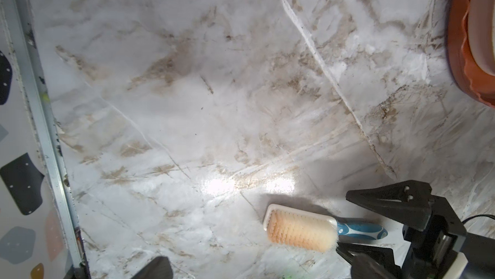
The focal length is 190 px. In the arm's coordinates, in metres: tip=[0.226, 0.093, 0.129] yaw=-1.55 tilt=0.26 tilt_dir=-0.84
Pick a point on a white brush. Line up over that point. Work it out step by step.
White brush: at (294, 227)
Going straight down, the gripper lands at: (241, 174)
Gap right in the image ≈ 0.060 m
Gap up in the image ≈ -0.060 m
Image right, in the arm's axes = (cos(yaw), sin(yaw)) = (cos(-1.55), sin(-1.55)) = (0.021, -1.000)
Image up, in the arm's axes = (-sin(yaw), cos(yaw)) = (1.000, 0.021)
Move = gap right × image right + gap up × image up = 0.060 × (0.021, -1.000) + (-0.060) × (1.000, 0.021) = (-0.059, -0.061) m
New position = tip + move = (0.226, 0.093) + (-0.059, -0.061) = (0.167, 0.032) m
Distance to move = √((-0.059)² + (-0.061)²) = 0.085 m
Lined up already (within 0.02 m)? 0.085 ≥ 0.02, so no
